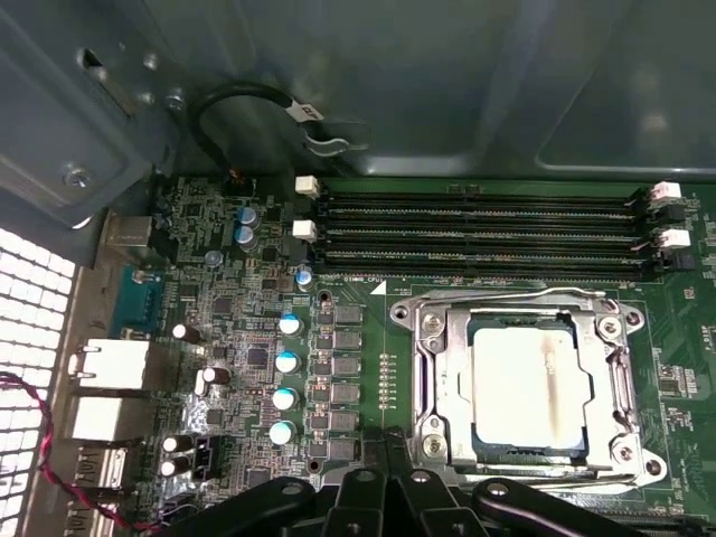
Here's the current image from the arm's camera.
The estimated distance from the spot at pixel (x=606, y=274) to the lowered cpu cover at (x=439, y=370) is 8.2 centimeters.
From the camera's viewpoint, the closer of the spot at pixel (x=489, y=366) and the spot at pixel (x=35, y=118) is the spot at pixel (x=35, y=118).
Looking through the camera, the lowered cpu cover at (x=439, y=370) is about 17.1 centimeters away.
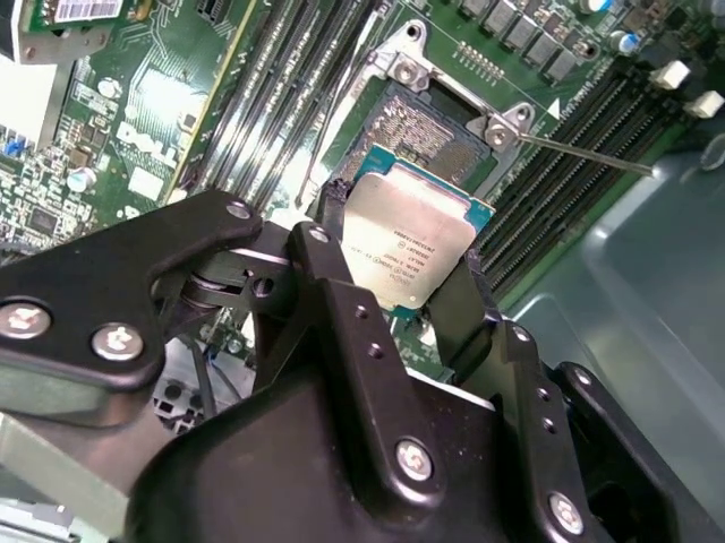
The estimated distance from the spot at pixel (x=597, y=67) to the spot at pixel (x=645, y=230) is 7.0 centimeters.
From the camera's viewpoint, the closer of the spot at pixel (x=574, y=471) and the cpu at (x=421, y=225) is the spot at pixel (x=574, y=471).
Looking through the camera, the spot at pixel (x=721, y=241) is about 15.6 centimeters away.
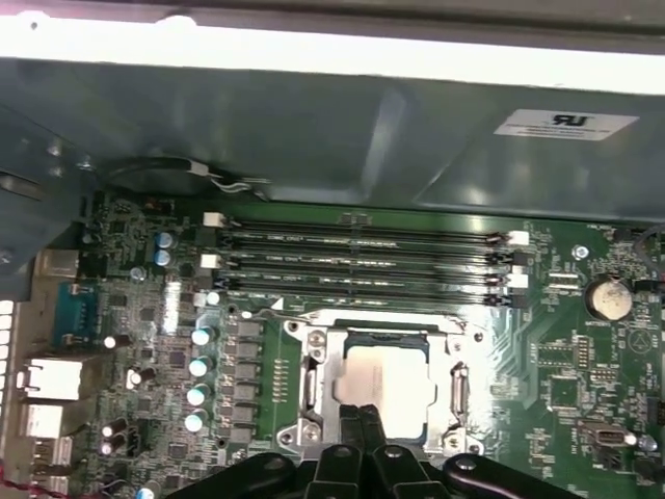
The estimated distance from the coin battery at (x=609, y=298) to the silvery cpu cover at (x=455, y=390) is 9.1 centimeters.
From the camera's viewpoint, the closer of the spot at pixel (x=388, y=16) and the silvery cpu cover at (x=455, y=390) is the spot at pixel (x=388, y=16).
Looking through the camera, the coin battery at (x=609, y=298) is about 20.6 centimeters away.
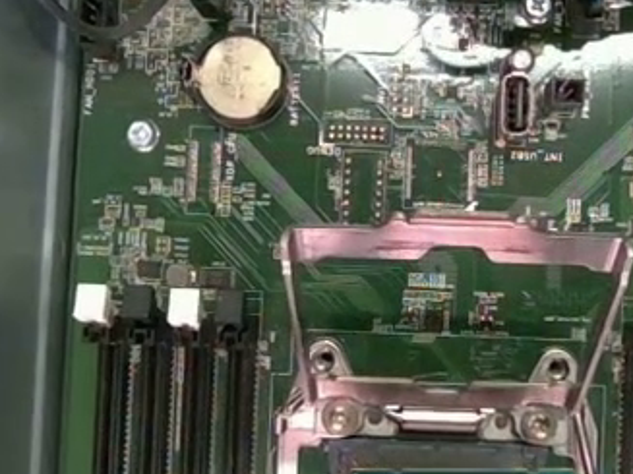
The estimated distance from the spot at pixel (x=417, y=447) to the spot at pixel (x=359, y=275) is 4.3 centimeters.
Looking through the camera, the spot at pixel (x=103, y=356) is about 18.8 centimeters away.
